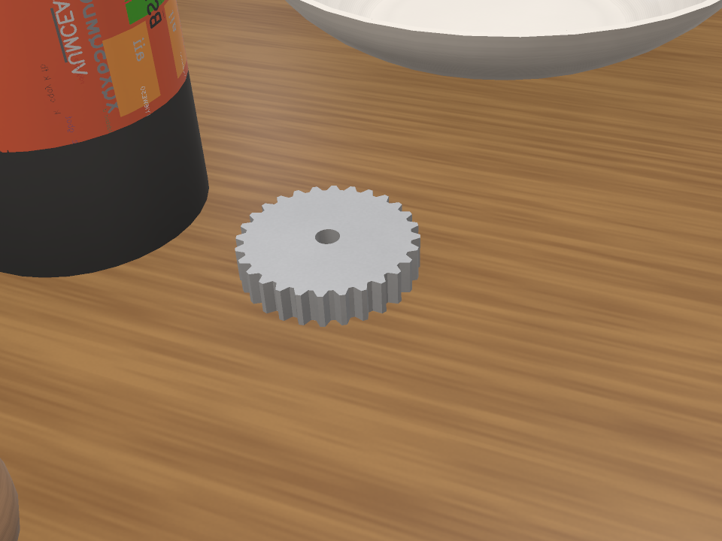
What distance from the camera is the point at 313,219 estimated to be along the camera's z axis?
0.24 metres

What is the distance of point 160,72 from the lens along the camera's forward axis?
0.22m

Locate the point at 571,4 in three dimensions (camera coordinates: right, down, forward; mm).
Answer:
(88, -112, 362)

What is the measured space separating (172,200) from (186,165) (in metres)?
0.01

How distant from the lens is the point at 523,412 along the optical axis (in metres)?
0.19

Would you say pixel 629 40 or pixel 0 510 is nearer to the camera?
pixel 0 510

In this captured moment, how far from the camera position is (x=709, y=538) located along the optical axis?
0.17 meters

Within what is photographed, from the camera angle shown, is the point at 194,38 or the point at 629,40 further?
the point at 194,38

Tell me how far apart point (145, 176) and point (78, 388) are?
0.199ft

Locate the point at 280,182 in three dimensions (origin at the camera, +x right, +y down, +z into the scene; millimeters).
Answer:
(-25, -28, 271)

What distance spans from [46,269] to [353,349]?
90mm

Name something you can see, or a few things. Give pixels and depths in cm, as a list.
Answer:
- gear [326,261]: 22.2 cm

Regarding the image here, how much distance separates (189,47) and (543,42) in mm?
157

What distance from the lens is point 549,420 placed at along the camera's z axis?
19.1 cm

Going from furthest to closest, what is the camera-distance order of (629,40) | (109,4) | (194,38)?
1. (194,38)
2. (629,40)
3. (109,4)

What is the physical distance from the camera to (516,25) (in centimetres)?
34.7

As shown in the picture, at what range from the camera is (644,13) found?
1.121ft

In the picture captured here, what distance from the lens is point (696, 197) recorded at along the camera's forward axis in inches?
10.06
